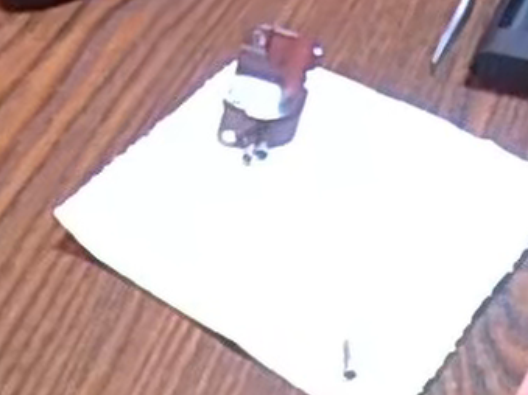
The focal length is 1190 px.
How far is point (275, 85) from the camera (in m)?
0.40
